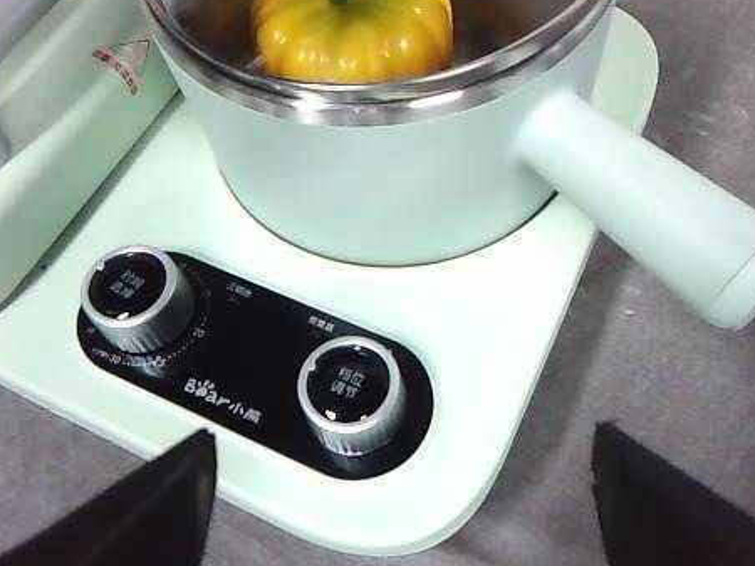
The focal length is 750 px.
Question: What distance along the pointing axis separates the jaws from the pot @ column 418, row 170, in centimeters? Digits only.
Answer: 12

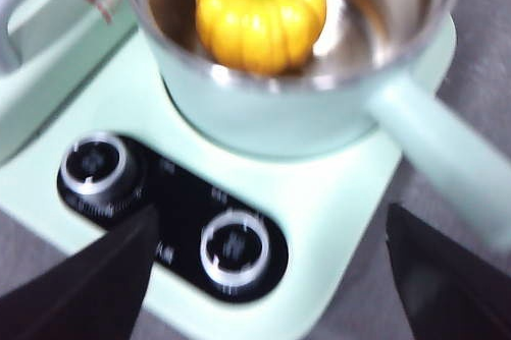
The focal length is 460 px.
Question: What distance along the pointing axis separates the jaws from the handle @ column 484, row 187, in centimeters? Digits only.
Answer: 5

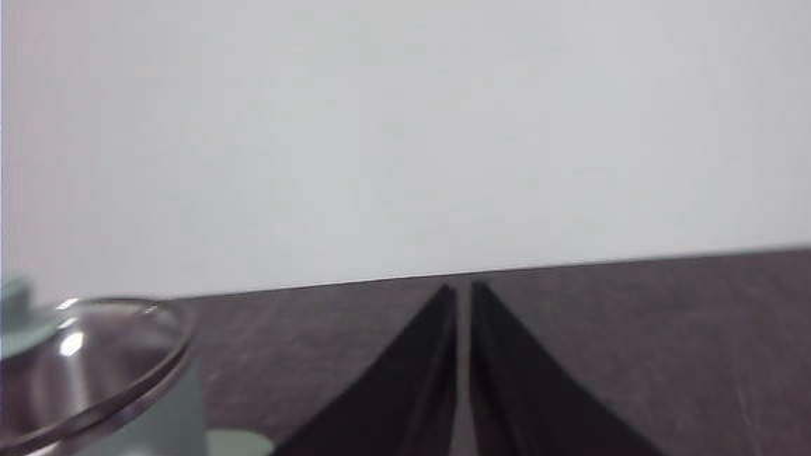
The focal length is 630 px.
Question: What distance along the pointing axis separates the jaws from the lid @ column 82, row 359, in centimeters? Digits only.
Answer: 16

